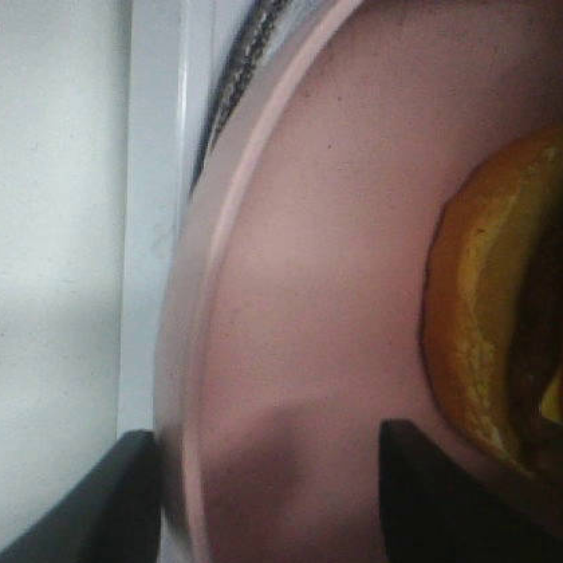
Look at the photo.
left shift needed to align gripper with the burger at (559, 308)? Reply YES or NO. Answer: NO.
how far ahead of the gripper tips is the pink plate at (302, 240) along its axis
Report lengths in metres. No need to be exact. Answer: Looks like 0.04 metres.
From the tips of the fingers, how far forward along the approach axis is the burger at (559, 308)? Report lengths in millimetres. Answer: 48 millimetres.
